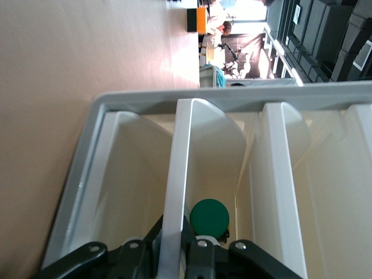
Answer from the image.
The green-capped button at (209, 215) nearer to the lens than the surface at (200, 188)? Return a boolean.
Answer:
true
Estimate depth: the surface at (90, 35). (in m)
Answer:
0.192 m
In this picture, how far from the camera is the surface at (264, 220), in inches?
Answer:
6.5 in
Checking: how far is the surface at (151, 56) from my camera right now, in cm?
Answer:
37.3 cm
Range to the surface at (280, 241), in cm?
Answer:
13.2 cm
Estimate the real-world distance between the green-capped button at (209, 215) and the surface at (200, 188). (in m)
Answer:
0.047 m
